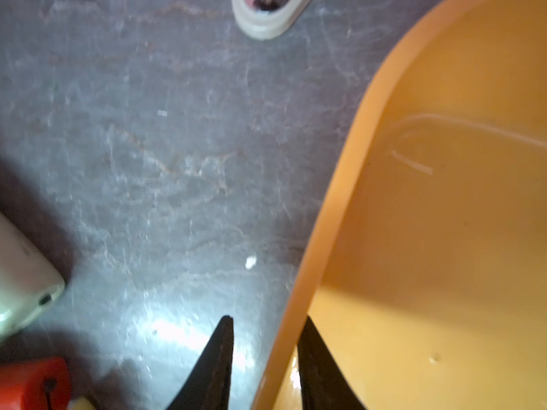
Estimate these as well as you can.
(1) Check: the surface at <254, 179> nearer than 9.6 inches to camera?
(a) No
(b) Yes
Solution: (b) Yes
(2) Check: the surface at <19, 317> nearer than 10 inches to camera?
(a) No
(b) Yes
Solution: (b) Yes
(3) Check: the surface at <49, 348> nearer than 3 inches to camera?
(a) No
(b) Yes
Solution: (a) No
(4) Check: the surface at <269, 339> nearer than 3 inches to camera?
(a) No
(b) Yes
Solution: (a) No
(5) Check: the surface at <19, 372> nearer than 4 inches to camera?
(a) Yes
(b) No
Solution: (b) No
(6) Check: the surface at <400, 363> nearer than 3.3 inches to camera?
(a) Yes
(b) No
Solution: (b) No
